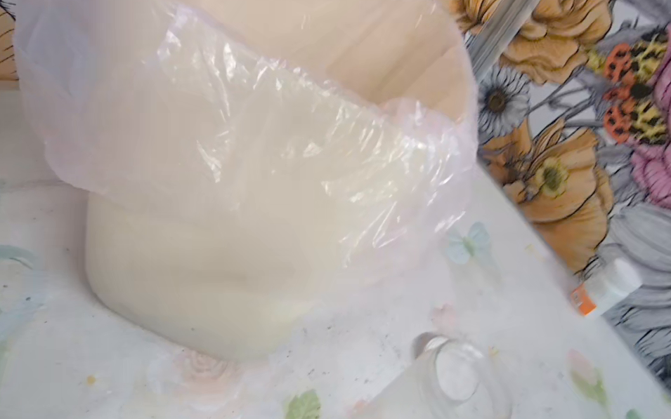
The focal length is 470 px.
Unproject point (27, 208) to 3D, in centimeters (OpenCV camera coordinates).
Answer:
(-26.7, -0.1, 40.2)

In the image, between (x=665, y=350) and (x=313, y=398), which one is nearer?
(x=313, y=398)

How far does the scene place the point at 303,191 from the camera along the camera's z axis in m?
0.214

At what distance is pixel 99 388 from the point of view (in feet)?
1.112

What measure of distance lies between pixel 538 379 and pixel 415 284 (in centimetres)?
17.3

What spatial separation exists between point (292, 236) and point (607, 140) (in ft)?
2.295

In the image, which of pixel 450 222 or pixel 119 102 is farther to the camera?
pixel 450 222

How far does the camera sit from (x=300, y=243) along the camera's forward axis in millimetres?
225

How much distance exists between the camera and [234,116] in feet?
0.673

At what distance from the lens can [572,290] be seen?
2.294 feet

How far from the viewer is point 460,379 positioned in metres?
0.262

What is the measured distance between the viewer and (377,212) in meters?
0.215

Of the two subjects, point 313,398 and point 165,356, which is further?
point 313,398

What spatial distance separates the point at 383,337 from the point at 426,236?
0.276 m

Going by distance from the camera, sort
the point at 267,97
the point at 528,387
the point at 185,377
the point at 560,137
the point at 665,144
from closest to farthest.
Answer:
the point at 267,97, the point at 185,377, the point at 528,387, the point at 665,144, the point at 560,137

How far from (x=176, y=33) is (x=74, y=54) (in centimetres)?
5.5

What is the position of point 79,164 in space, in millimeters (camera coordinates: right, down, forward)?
(-139, -23, 253)

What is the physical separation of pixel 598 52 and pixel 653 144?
15.7cm

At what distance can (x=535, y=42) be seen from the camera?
0.824 meters

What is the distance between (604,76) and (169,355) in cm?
72.9

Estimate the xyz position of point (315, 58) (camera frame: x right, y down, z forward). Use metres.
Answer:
(-0.018, -0.120, 0.401)

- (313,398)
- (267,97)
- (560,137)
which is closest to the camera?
(267,97)

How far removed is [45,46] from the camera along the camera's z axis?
0.718 ft
